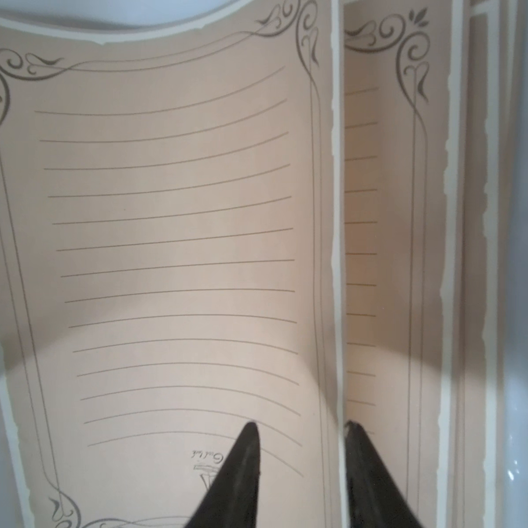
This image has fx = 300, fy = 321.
(1) quick check: the paper at (144, 156) left or right of the tool tip
Solution: left
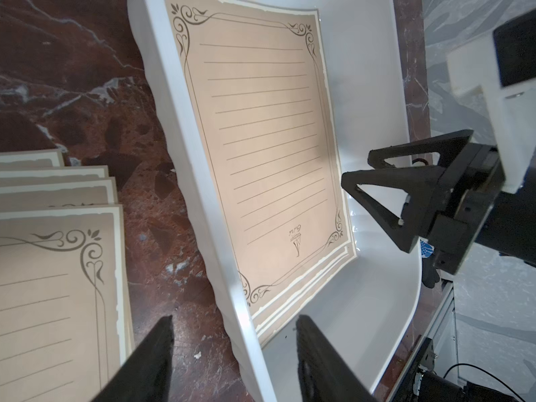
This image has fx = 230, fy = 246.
(2) quick check: the sheet at (96, 191) left or right of the tool tip
Solution: left
